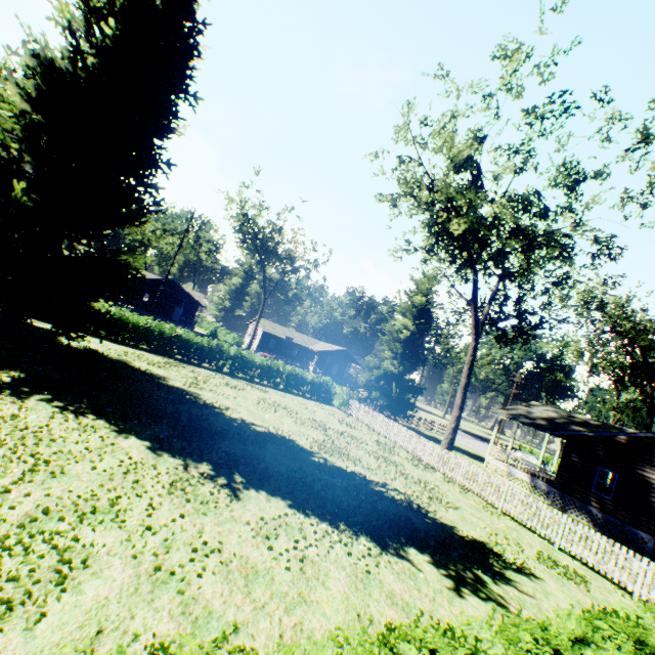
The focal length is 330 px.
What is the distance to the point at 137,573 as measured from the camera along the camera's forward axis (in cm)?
494

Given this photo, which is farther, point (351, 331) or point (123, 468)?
point (351, 331)

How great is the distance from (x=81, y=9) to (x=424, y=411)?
75243 millimetres

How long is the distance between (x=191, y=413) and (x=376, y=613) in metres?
9.73

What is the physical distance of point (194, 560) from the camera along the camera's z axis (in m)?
5.57

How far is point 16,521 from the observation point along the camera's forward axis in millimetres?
5062

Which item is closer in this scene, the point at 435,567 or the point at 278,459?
the point at 435,567

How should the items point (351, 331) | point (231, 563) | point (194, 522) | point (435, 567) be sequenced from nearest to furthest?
point (231, 563) < point (194, 522) < point (435, 567) < point (351, 331)

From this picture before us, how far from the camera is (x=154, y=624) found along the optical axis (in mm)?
4266

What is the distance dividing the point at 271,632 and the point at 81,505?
4005mm

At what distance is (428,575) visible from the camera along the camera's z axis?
7824 millimetres

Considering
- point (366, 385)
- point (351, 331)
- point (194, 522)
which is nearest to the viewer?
point (194, 522)

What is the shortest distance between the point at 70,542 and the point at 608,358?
48.9 metres

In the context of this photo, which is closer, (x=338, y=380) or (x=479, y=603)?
(x=479, y=603)

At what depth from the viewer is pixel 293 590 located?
5770mm

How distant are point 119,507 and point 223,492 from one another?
244 cm

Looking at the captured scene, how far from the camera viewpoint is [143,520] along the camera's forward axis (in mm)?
6094

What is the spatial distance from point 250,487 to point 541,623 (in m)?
6.76

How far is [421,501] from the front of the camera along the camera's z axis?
12.8m

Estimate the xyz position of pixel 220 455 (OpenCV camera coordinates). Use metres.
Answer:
(-3.33, 4.00, 10.21)

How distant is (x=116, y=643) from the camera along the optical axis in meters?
3.89

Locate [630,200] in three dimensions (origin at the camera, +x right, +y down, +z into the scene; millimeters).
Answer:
(15230, -6395, 16438)

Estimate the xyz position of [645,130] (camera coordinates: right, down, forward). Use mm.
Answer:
(14054, -8713, 14484)
